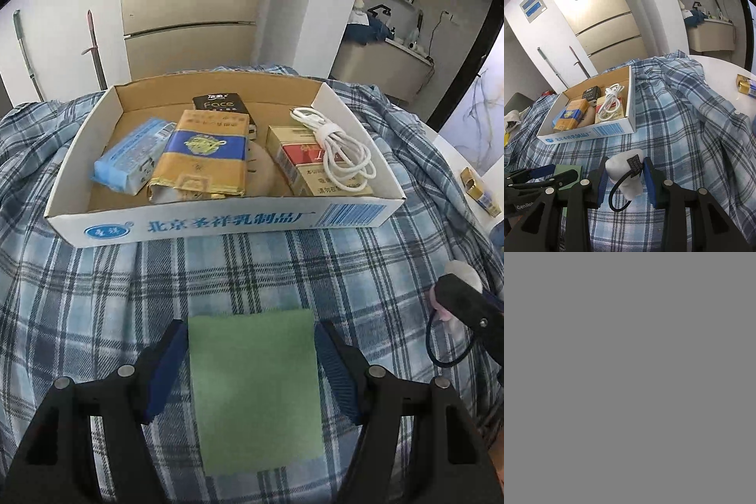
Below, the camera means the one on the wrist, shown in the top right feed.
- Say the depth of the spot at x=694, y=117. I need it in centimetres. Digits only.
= 16.9
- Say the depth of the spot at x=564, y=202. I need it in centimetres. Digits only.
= 5.9
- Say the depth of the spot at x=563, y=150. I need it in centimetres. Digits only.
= 22.9
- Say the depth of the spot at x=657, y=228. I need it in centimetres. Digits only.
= 9.7
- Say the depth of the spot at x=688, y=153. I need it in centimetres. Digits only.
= 14.0
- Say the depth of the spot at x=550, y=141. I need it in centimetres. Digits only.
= 23.5
